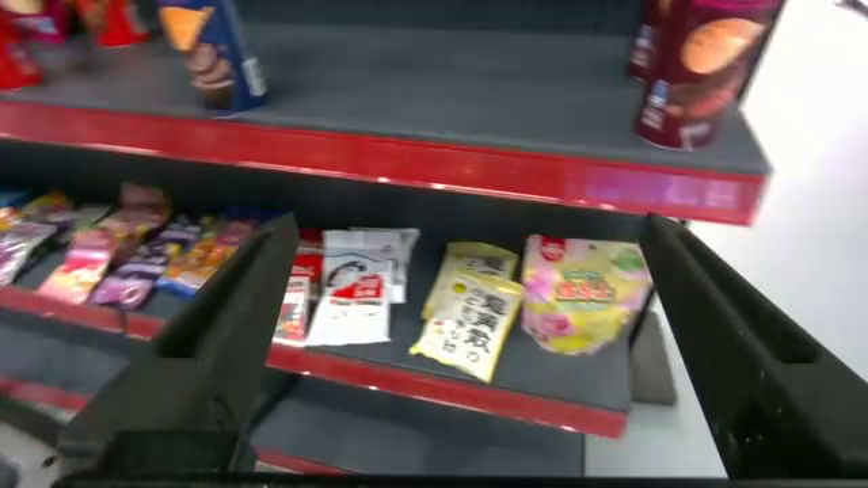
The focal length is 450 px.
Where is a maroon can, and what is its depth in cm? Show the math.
Pixel: (715, 31)
Edge pixels: (658, 52), (743, 81)
Size in the image = sqrt((743 - 658)^2 + (81 - 52)^2) = 90 px
Actual size ≈ 6.4 cm
Distance from the camera = focal length * actual size / size in the image = 450 * 6.4 / 90 = 32.0 cm
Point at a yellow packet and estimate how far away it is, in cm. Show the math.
Pixel: (465, 331)
Edge pixels: (440, 309), (506, 334)
Size in the image = sqrt((506 - 440)^2 + (334 - 309)^2) = 71 px
Actual size ≈ 11.6 cm
Distance from the camera = focal length * actual size / size in the image = 450 * 11.6 / 71 = 73.5 cm
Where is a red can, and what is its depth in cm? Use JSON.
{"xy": [125, 31], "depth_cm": 61.3}
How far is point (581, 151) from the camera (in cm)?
36.3
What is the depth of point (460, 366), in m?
0.70
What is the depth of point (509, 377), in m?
0.70
